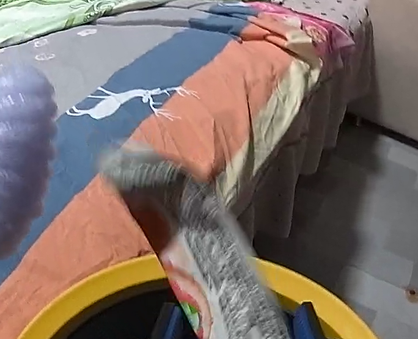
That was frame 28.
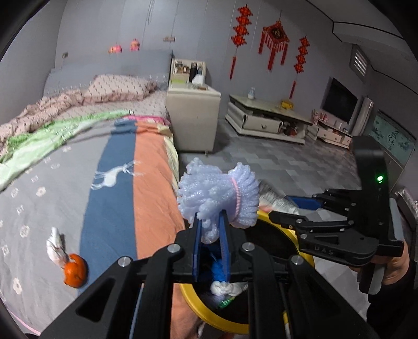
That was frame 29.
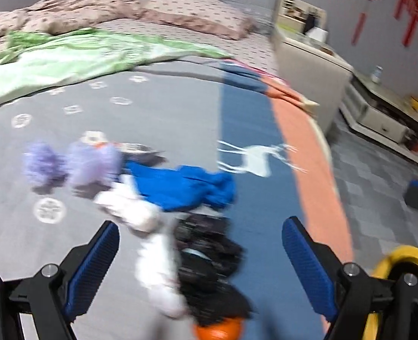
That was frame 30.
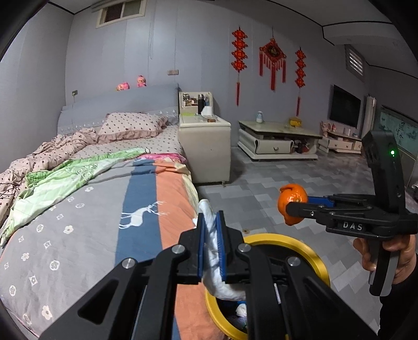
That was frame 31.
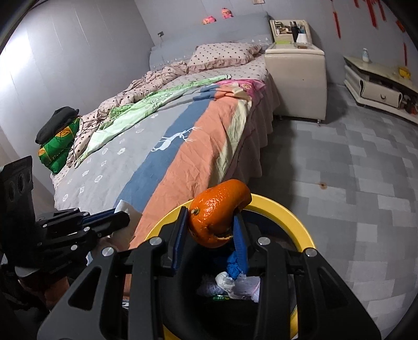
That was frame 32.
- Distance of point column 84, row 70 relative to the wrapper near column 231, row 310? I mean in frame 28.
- around 577mm
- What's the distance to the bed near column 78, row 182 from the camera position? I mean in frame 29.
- around 365mm
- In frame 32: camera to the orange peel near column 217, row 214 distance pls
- around 106mm
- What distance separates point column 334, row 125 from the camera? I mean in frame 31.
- around 2803mm
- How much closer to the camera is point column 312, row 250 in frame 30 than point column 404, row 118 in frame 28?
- 1123mm
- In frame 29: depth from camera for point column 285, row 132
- around 2266mm
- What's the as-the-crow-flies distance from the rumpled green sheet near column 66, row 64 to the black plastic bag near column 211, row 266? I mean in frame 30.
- around 673mm
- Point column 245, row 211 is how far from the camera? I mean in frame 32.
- around 244mm
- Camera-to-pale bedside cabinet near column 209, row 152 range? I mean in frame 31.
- around 1406mm
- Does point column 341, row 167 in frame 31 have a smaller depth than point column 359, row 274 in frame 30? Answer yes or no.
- no
